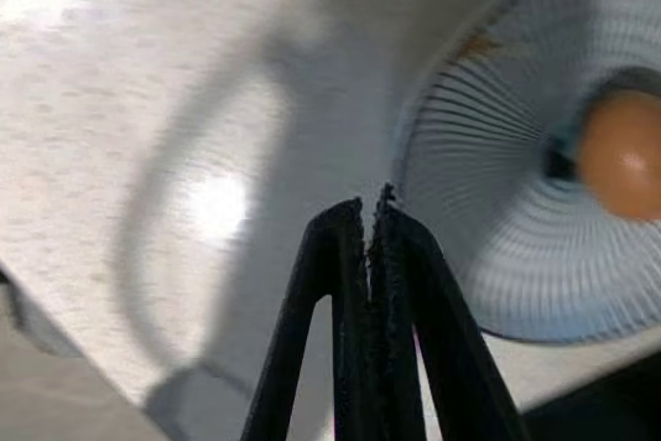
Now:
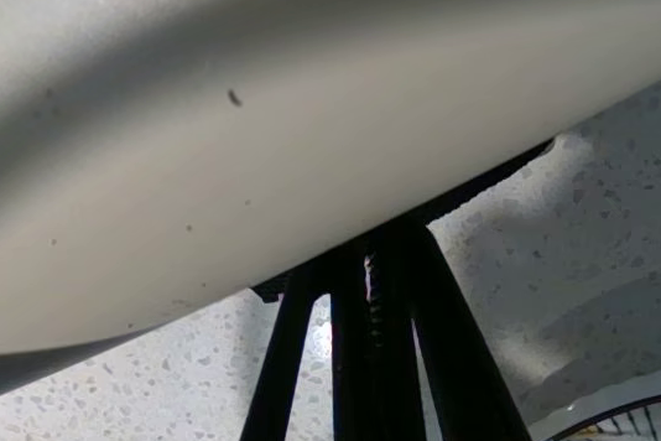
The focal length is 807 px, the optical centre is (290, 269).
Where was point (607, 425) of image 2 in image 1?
[493, 35]
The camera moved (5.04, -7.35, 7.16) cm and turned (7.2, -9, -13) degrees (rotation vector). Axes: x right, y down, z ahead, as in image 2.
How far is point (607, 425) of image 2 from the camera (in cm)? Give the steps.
In image 1: (493, 35)
Lens distortion: small
Without the rotation = (493, 35) rotated by (-7.2, 9, 13) degrees = (665, 198)
Shift in y = 198 - 425 = -227 px
Pixels from centre = 198 - 269 = -71 px
Depth = (focal length × move down - pixels from centre × move ahead) / shift = (807 × (-7.35) - (-71) × 7.16) / (-227) = (-5931.45 - (-508.36)) / (-227) = -5423.09 / (-227) = 23.9 cm
